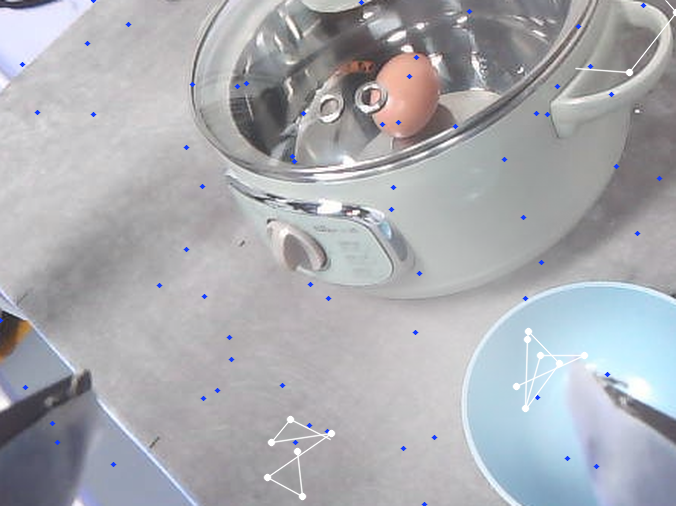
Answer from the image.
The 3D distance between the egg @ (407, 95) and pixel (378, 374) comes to 6.7 in.
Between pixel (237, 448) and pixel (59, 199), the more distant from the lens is pixel (59, 199).
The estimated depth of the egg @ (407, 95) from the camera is 16.4 in.
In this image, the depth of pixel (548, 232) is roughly 15.0 in.
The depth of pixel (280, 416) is 16.8 in.
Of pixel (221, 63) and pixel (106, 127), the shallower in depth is pixel (221, 63).
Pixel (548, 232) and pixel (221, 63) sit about 9.0 in from each other.
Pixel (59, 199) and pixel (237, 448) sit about 13.8 in from each other.
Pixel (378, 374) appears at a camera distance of 16.5 in.
